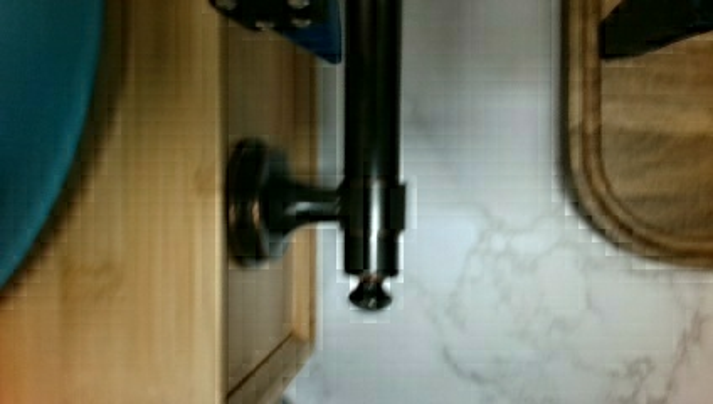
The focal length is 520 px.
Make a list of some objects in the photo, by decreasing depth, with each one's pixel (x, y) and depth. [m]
wooden cutting board: [639, 143], 0.245 m
black cabinet handle: [264, 204], 0.181 m
wooden drawer: [132, 292], 0.159 m
teal plate: [49, 51], 0.145 m

